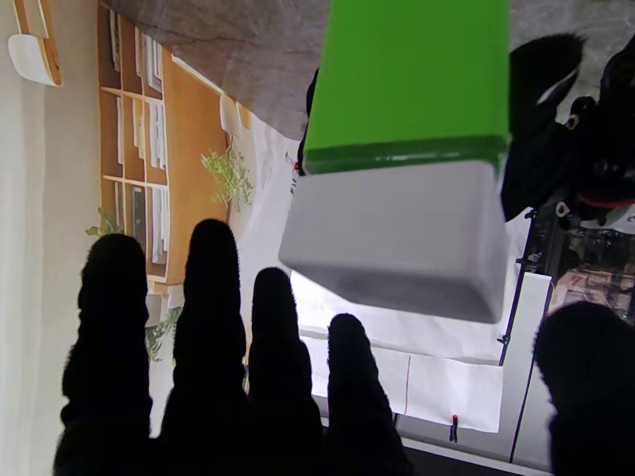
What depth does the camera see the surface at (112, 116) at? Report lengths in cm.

Approx. 42.8 centimetres.

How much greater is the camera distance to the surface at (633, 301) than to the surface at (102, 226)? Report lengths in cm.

Approx. 359.4 centimetres.

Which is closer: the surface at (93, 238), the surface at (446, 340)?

The surface at (93, 238).

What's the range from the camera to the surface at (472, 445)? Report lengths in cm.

Approx. 369.3 centimetres.

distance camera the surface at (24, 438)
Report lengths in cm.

Approx. 31.3 centimetres.

